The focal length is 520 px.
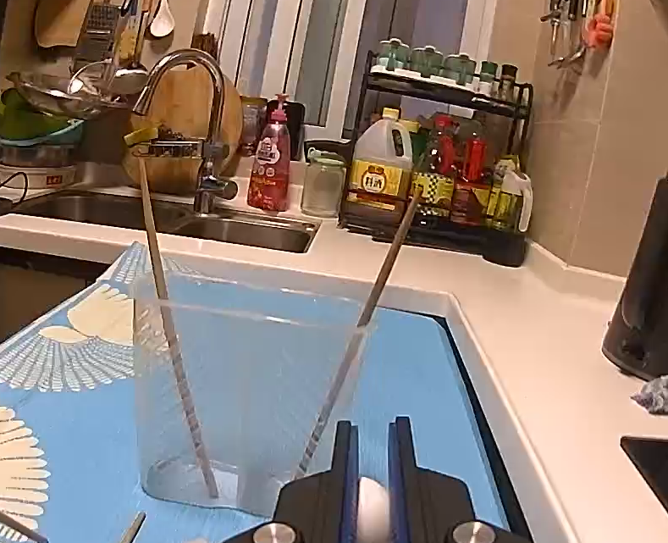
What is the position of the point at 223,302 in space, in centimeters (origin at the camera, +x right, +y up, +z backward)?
(-15.2, -4.1, -69.9)

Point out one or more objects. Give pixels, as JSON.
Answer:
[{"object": "white spoon", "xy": [376, 527]}]

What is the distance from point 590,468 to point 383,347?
13.02 inches

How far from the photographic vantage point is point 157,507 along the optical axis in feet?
1.07

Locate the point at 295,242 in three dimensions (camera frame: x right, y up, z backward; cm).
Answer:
(-8.5, 6.4, -115.5)

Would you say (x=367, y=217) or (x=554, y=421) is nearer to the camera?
(x=554, y=421)

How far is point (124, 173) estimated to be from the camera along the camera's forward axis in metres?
1.33

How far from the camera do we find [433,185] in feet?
3.73

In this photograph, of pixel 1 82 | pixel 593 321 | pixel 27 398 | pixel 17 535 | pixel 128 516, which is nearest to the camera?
pixel 17 535

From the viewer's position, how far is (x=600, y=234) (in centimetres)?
84.2

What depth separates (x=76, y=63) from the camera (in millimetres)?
1247

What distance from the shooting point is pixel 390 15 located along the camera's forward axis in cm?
130.2

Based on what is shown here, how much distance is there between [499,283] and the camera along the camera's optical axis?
0.90 metres

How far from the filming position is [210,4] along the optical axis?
4.223 feet

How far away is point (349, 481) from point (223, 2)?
1.50 meters

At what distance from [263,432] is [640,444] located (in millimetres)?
325

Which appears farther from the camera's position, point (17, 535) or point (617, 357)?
point (617, 357)

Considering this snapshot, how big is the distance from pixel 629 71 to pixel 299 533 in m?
0.95
